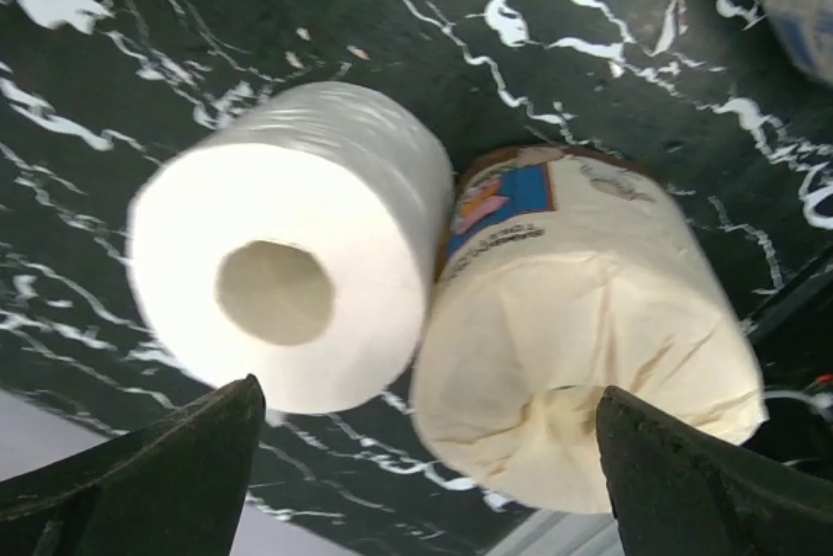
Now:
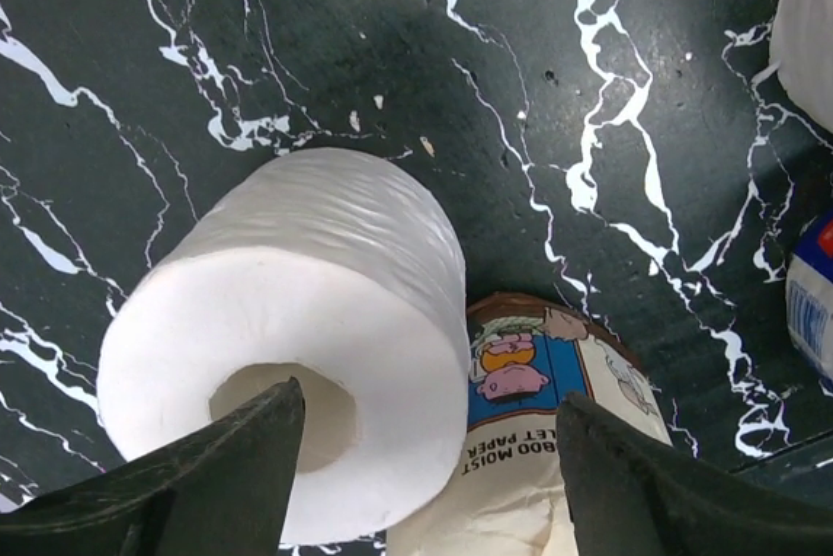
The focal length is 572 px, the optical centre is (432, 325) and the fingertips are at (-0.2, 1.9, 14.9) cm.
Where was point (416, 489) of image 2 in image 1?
[403, 338]
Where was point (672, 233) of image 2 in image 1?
[617, 25]
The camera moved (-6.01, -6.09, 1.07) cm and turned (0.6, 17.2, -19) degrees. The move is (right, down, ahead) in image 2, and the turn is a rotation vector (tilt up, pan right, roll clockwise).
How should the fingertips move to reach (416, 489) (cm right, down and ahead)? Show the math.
In image 1: (403, 338)
Lens distortion: small
Without the rotation = (403, 338) rotated by (-0.6, -17.2, 19) degrees = (222, 305)
Parallax in x = 222 − 416 = -194 px
Pixels from centre = 222 − 432 = -210 px
Depth = (focal length × move right − pixels from centre × move ahead) ÷ parallax = (572 × (-6.01) − (-210) × 1.07) ÷ (-194) = (-3437.72 − (-224.7)) ÷ (-194) = -3213.02 ÷ (-194) = 16.6 cm
Right of the camera = (x − centre x) × depth ÷ focal length = (416 − 432) × 16.6 ÷ 572 = -0.5 cm
Down from the camera = (y − centre y) × depth ÷ focal length = (489 − 325) × 16.6 ÷ 572 = 4.8 cm
Offset = (right, down, depth) − fingertips = (-0.5, 4.8, 16.6) − (-0.2, 1.9, 14.9) = (-0.3, 2.9, 1.7) cm
Between the fingers? no
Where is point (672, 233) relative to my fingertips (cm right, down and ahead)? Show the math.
In image 1: (617, 25)
Lens distortion: small
Without the rotation = (617, 25) rotated by (-0.6, -17.2, 19) degrees = (520, 97)
Parallax in x = 520 − 672 = -152 px
Pixels from centre = 520 − 432 = 88 px
Depth = (focal length × move right − pixels from centre × move ahead) ÷ parallax = (572 × (-6.01) − 88 × 1.07) ÷ (-152) = (-3437.72 − 94.16) ÷ (-152) = -3531.88 ÷ (-152) = 23.2 cm
Right of the camera = (x − centre x) × depth ÷ focal length = (672 − 432) × 23.2 ÷ 572 = 9.7 cm
Down from the camera = (y − centre y) × depth ÷ focal length = (233 − 325) × 23.2 ÷ 572 = -3.7 cm
Offset = (right, down, depth) − fingertips = (9.7, -3.7, 23.2) − (-0.2, 1.9, 14.9) = (9.9, -5.6, 8.3) cm
Between the fingers? no
